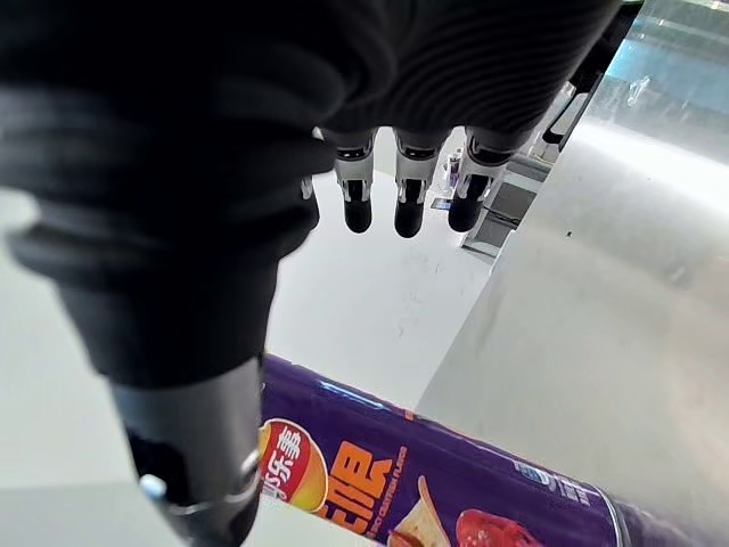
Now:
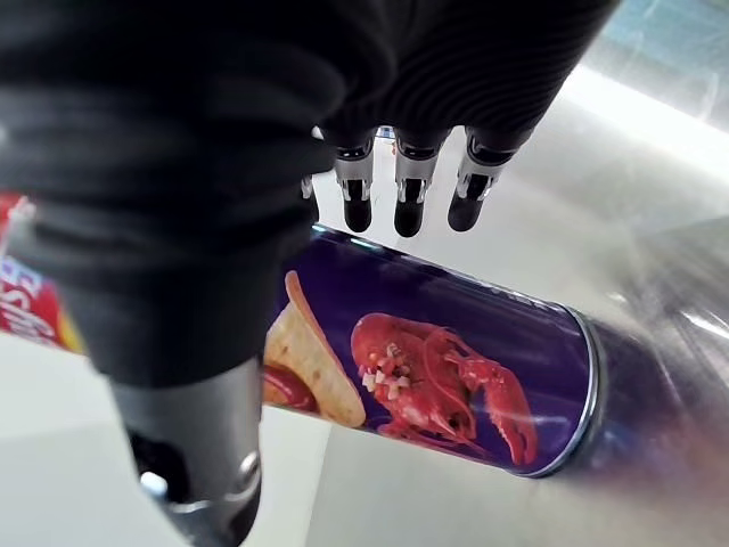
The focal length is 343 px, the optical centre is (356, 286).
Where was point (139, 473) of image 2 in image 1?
on the gripper
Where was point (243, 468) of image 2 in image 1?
on the gripper
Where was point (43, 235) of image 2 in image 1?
on the gripper
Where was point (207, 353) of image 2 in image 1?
on the gripper
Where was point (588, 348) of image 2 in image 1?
[616, 515]
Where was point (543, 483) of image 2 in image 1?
out of view
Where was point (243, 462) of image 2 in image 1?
on the gripper
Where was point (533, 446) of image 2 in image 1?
out of view
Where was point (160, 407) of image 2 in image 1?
on the gripper
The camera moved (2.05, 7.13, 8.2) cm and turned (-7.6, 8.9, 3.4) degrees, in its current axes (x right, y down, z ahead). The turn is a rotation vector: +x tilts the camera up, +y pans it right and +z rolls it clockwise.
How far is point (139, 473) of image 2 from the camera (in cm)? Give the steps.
In image 1: it moves with the camera, so can't triangulate
Estimated depth ≈ 7.1 cm
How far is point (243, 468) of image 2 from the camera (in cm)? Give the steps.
In image 1: it moves with the camera, so can't triangulate
Estimated depth ≈ 7.6 cm
